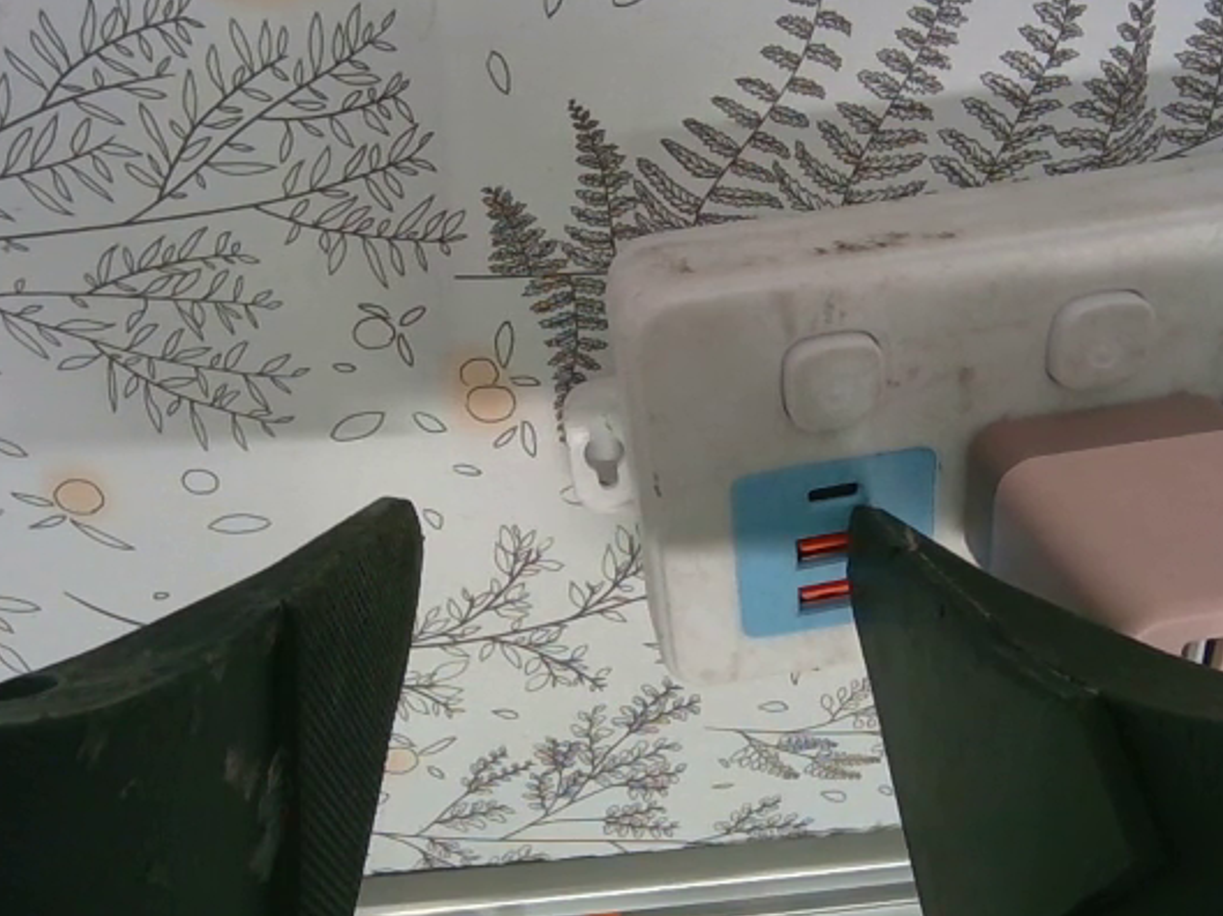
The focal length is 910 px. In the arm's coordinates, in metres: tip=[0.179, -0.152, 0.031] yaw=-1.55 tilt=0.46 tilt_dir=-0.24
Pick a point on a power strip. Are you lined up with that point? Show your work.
Power strip: at (932, 287)
Where the gripper would land: (630, 520)
Offset right in the picture: about 0.044 m
Offset up in the picture: about 0.040 m
Picture right, in the arm's axes = (cos(yaw), sin(yaw)) = (cos(-1.55), sin(-1.55)) = (0.021, -1.000)
Picture up, in the arm's axes = (-sin(yaw), cos(yaw)) = (1.000, 0.021)
Move = offset right * picture right + offset up * picture up = 0.044 * (0.021, -1.000) + 0.040 * (1.000, 0.021) = (0.041, -0.043) m
New position = tip + move = (0.179, -0.152) + (0.041, -0.043) = (0.220, -0.195) m
Distance to move = sqrt(0.041^2 + (-0.043)^2) = 0.059 m
Lined up (within 0.02 m)? 0.059 >= 0.02, so no
